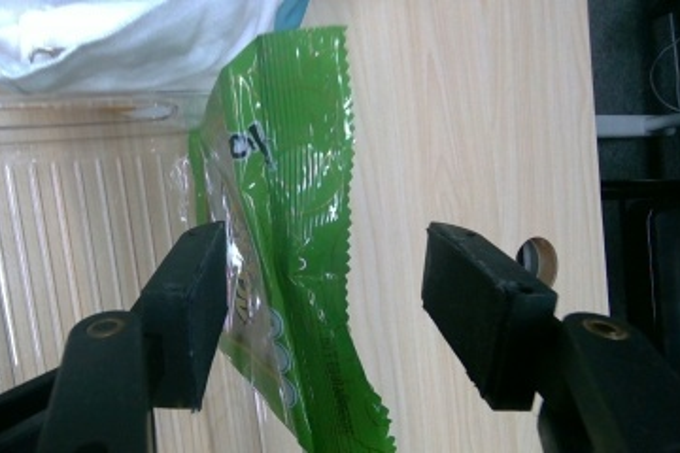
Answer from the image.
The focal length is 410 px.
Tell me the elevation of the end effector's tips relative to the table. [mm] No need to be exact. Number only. 136
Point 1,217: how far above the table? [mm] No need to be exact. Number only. 0
